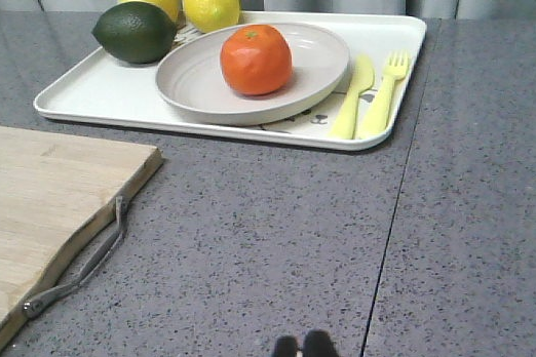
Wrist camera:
The camera is separated from the cutting board by 41.5 centimeters.
Depth comparison of the yellow knife located at <342, 128> and the tray: the farther is the tray.
Straight-line distance, the cutting board located at <48, 189> to the plate located at <190, 81>: 21.0 centimeters.
The orange is approximately 6.9 centimeters in width.
In camera coordinates, the plate has a depth of 55.6 centimeters.
